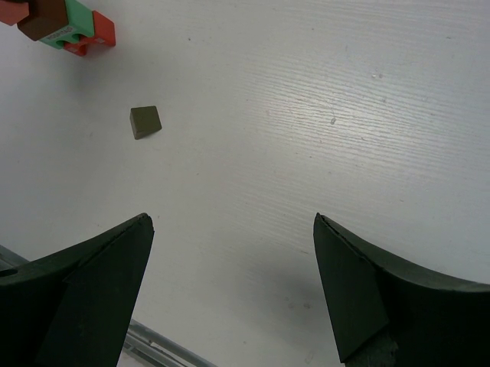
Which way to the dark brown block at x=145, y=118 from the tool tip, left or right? left
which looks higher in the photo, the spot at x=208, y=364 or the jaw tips the jaw tips
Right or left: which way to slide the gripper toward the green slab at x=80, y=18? left
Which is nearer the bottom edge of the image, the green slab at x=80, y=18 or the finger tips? the finger tips
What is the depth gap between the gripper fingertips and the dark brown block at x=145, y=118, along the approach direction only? around 7.7in
